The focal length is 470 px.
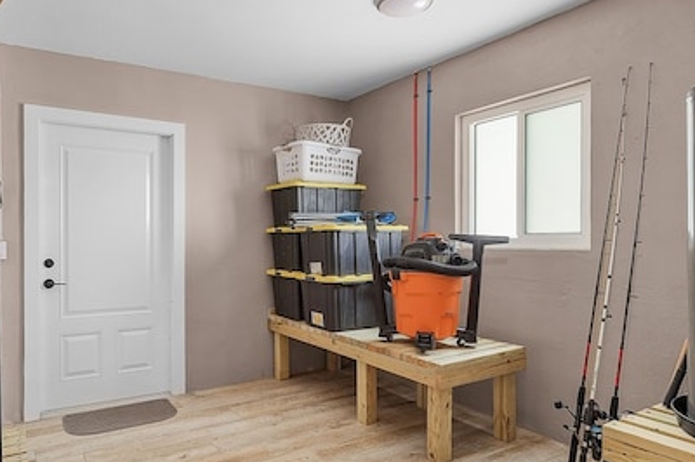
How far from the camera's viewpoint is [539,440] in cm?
279

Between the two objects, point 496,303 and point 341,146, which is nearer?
point 496,303

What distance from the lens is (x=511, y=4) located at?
105 inches

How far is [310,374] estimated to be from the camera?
395cm

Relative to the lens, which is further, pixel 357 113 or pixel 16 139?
pixel 357 113

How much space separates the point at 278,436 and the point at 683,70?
2.71m

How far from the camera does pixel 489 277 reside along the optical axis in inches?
126

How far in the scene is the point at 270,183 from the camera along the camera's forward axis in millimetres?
3886

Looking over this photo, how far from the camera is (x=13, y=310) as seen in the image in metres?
2.76

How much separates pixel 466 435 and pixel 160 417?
190 cm

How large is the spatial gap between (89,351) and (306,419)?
5.19 ft

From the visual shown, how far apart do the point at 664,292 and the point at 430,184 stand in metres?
1.56

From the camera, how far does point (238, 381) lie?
3.62 m

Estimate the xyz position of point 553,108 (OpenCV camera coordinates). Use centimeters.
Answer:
(116, -70, 295)

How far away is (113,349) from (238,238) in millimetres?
1246

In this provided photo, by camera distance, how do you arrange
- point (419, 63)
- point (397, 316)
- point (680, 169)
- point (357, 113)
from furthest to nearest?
point (357, 113) → point (419, 63) → point (397, 316) → point (680, 169)

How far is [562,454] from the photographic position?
262 centimetres

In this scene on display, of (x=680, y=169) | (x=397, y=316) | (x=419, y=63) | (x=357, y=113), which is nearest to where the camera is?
(x=680, y=169)

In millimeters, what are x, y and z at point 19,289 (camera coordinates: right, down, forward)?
(-2133, 379, 2801)

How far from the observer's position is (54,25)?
2.59 meters

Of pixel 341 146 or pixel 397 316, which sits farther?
pixel 341 146

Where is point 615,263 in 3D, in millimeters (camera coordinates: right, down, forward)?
(1326, 172, 2591)

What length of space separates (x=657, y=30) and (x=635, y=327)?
141 cm
